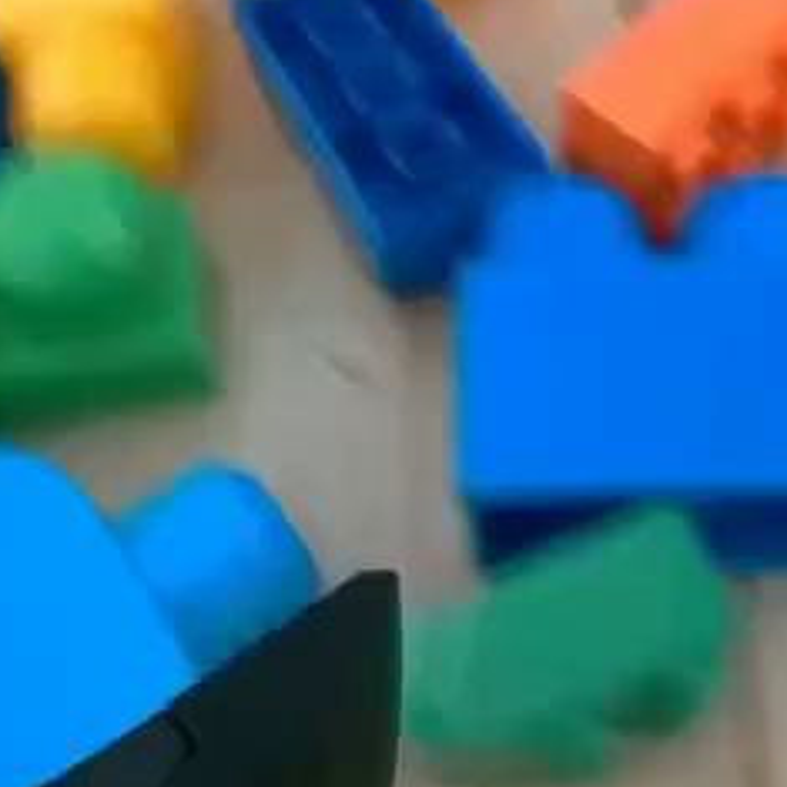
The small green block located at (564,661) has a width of 0.029 metres.
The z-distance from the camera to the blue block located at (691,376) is 0.158 metres.
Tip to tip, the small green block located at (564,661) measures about 0.046 metres.
